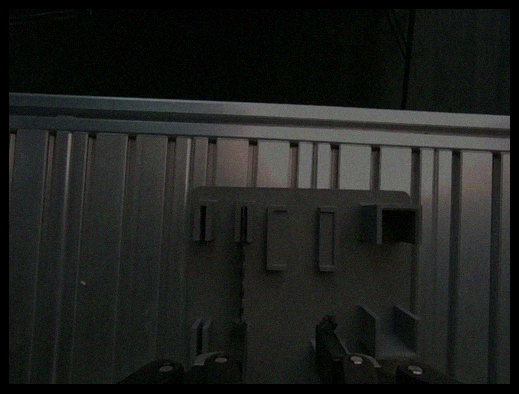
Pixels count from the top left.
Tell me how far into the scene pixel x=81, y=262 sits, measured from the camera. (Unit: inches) 11.7
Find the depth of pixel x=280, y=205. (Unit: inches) 11.2
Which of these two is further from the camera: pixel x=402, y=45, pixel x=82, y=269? pixel x=402, y=45
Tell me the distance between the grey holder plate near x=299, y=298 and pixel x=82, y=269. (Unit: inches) 8.2
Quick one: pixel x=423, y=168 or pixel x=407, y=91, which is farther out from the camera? pixel x=407, y=91
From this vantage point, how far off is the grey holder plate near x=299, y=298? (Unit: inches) 11.4
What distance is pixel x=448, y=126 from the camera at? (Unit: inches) 11.9
